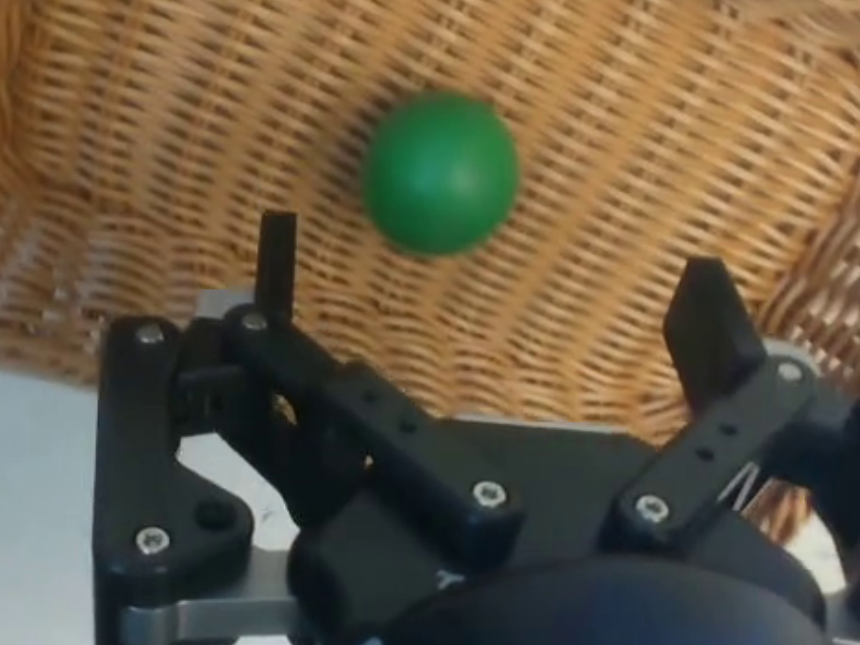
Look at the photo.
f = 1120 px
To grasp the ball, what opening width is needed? Close to 0.043 m.
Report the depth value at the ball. I'd say 0.295 m.
